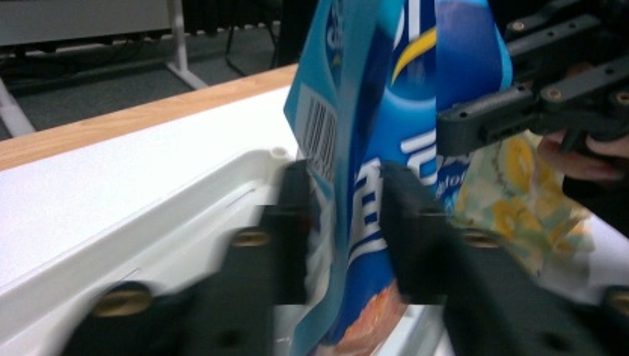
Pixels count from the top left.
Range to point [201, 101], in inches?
about 17.8 in
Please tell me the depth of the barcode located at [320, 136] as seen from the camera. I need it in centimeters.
about 12.1 cm
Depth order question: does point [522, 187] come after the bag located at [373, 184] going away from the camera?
yep
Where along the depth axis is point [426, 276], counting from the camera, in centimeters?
about 8.0 cm
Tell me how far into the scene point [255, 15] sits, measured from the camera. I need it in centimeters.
about 244.7 cm
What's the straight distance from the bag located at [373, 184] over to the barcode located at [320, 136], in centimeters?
about 3.2 cm
